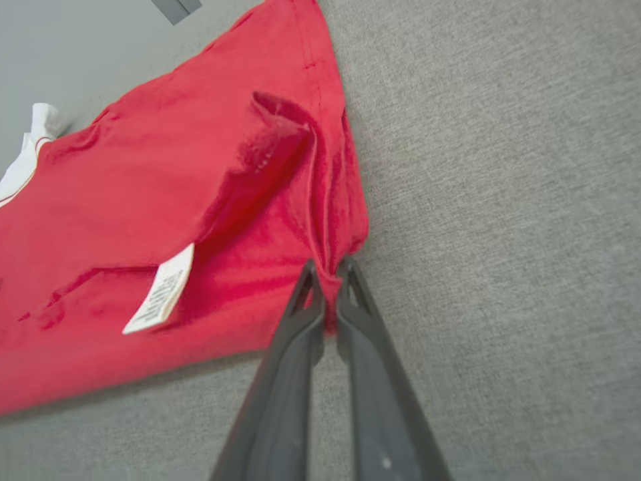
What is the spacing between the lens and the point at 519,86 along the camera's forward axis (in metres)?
0.13

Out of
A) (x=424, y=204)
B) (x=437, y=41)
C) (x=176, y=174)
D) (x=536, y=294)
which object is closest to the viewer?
(x=536, y=294)

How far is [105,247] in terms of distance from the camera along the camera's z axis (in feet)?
0.65

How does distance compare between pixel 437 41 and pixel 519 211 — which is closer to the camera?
pixel 519 211

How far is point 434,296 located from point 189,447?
12.8 centimetres

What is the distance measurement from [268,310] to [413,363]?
59 millimetres

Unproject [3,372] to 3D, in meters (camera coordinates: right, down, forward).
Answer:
(-0.182, 0.076, 0.179)

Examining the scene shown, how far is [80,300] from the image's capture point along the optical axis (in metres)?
0.19

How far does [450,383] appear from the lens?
0.370 feet

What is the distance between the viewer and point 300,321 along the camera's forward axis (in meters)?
0.08

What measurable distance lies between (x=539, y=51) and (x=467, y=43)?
0.03m

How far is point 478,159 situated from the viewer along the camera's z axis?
0.429ft

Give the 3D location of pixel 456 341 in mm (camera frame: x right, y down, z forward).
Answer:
(48, 35, 115)

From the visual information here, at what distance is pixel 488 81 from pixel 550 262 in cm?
8.2

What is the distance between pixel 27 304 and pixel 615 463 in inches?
12.16

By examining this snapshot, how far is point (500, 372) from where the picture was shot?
0.11 m

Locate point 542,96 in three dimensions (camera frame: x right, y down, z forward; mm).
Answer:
(88, -57, 128)

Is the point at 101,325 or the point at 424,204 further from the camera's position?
the point at 101,325

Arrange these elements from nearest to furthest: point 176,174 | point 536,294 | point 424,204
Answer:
point 536,294 → point 424,204 → point 176,174

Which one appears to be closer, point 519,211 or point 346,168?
point 519,211

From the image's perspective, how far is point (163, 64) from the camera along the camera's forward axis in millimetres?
273

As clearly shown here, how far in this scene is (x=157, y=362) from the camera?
6.01 inches
